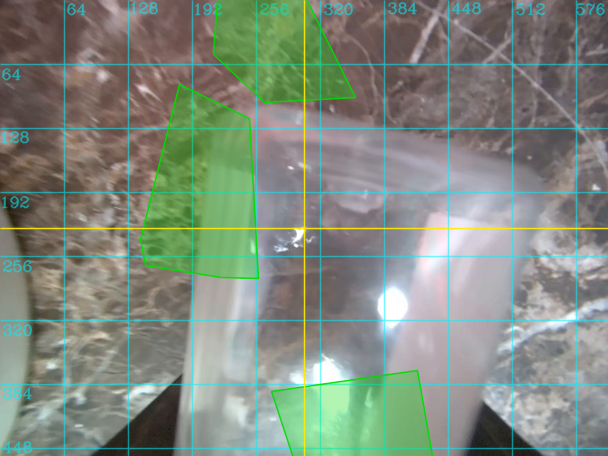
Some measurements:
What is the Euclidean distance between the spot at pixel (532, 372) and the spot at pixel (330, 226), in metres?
0.099 meters
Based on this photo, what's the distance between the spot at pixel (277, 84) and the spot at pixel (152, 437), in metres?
0.122 meters
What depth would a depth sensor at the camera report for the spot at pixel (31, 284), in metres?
0.127 meters
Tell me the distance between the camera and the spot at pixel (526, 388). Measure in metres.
0.098 meters
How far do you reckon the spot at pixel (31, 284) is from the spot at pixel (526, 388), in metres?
0.226 meters
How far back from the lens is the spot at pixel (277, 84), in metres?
0.114 meters
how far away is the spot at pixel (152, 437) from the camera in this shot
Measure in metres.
0.065 meters
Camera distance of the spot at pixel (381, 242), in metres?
0.107 meters
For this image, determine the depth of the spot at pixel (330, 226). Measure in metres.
0.110 meters
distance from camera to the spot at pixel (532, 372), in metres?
0.098 meters
